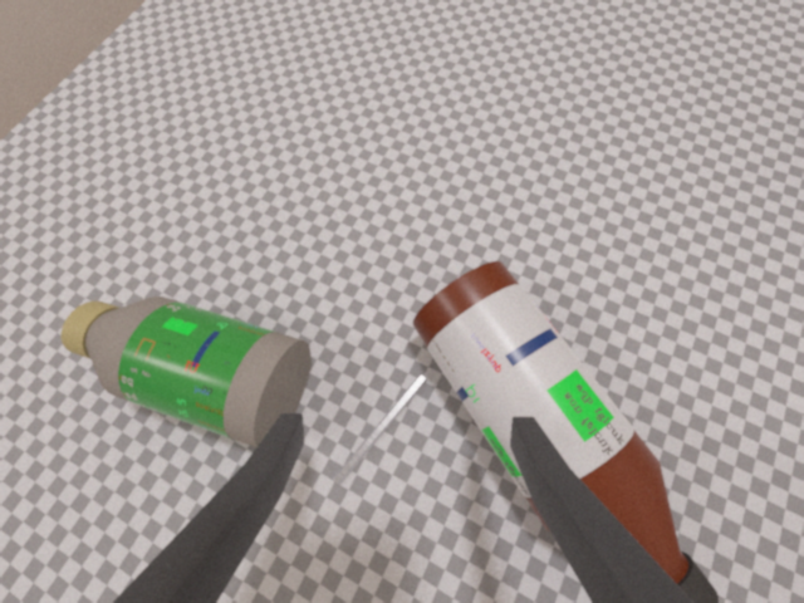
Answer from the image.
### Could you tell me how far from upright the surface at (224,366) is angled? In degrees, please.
about 85°

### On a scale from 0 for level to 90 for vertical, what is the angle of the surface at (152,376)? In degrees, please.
about 25°

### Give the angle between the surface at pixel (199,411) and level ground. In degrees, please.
about 46°

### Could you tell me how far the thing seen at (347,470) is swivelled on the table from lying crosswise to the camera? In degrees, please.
about 49°

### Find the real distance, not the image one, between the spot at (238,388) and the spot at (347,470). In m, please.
about 0.073 m

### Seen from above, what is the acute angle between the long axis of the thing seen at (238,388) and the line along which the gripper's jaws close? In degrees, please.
about 17°

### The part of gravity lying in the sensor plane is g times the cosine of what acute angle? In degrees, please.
about 70°

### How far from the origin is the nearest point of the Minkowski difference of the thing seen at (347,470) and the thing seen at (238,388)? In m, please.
about 0.035 m

